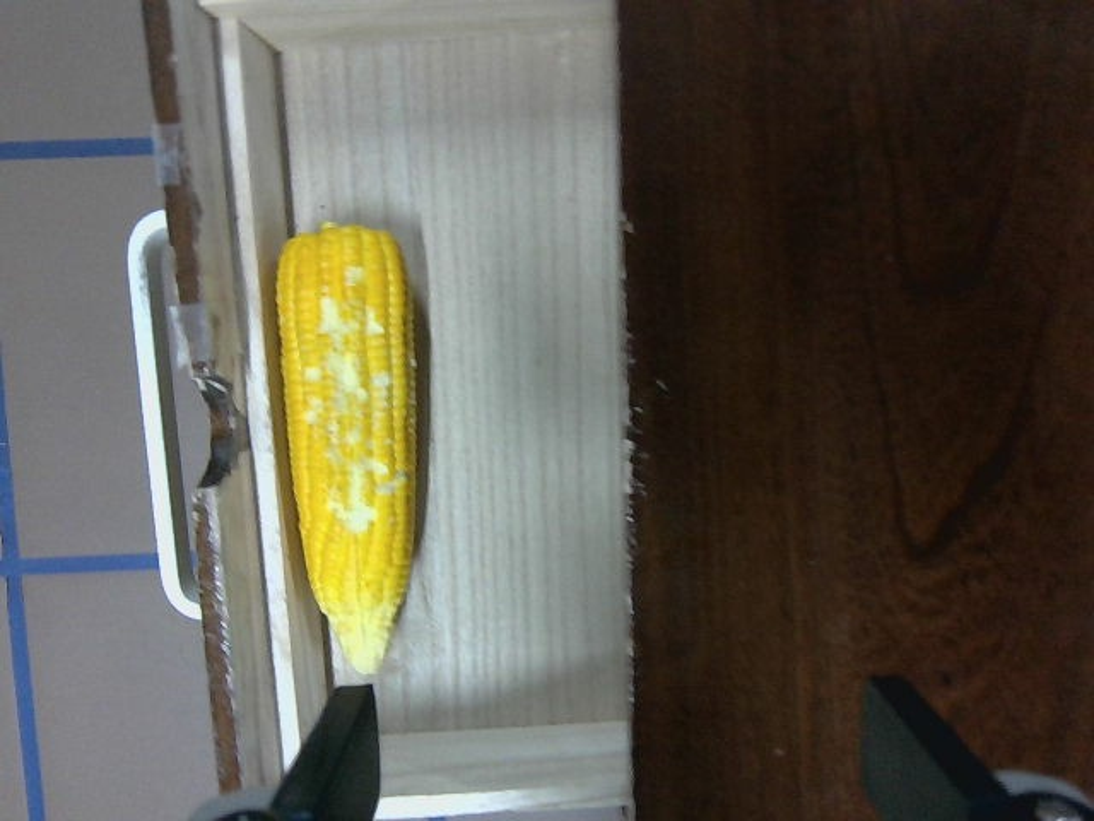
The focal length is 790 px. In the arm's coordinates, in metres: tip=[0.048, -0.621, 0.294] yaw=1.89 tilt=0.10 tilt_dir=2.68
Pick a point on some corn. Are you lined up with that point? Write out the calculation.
Corn: at (344, 303)
Spot straight below the gripper: (552, 527)
Error right in the image ~ -0.078 m
Error up in the image ~ 0.094 m
Image right, in the arm's axes = (cos(yaw), sin(yaw)) = (cos(1.89), sin(1.89)) = (-0.314, 0.949)
Image up, in the arm's axes = (-sin(yaw), cos(yaw)) = (-0.949, -0.314)
Move = error right * image right + error up * image up = -0.078 * (-0.314, 0.949) + 0.094 * (-0.949, -0.314) = (-0.065, -0.104) m
Goal = tip + move = (0.048, -0.621) + (-0.065, -0.104) = (-0.017, -0.725) m
Length of the move = sqrt((-0.065)**2 + (-0.104)**2) = 0.123 m
Lined up (within 0.02 m)? 0.123 >= 0.02, so no
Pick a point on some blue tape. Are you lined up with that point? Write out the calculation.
Blue tape: at (115, 146)
Spot straight below the gripper: (552, 527)
Error right in the image ~ -0.235 m
Error up in the image ~ 0.202 m
Image right, in the arm's axes = (cos(yaw), sin(yaw)) = (cos(1.89), sin(1.89)) = (-0.314, 0.949)
Image up, in the arm's axes = (-sin(yaw), cos(yaw)) = (-0.949, -0.314)
Move = error right * image right + error up * image up = -0.235 * (-0.314, 0.949) + 0.202 * (-0.949, -0.314) = (-0.118, -0.286) m
Goal = tip + move = (0.048, -0.621) + (-0.118, -0.286) = (-0.070, -0.907) m
Length of the move = sqrt((-0.118)**2 + (-0.286)**2) = 0.309 m
Lined up (within 0.02 m)? 0.309 >= 0.02, so no
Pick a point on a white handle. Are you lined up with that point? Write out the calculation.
White handle: at (149, 260)
Spot straight below the gripper: (552, 527)
Error right in the image ~ -0.159 m
Error up in the image ~ 0.116 m
Image right, in the arm's axes = (cos(yaw), sin(yaw)) = (cos(1.89), sin(1.89)) = (-0.314, 0.949)
Image up, in the arm's axes = (-sin(yaw), cos(yaw)) = (-0.949, -0.314)
Move = error right * image right + error up * image up = -0.159 * (-0.314, 0.949) + 0.116 * (-0.949, -0.314) = (-0.060, -0.187) m
Goal = tip + move = (0.048, -0.621) + (-0.060, -0.187) = (-0.012, -0.808) m
Length of the move = sqrt((-0.060)**2 + (-0.187)**2) = 0.196 m
Lined up (within 0.02 m)? 0.196 >= 0.02, so no
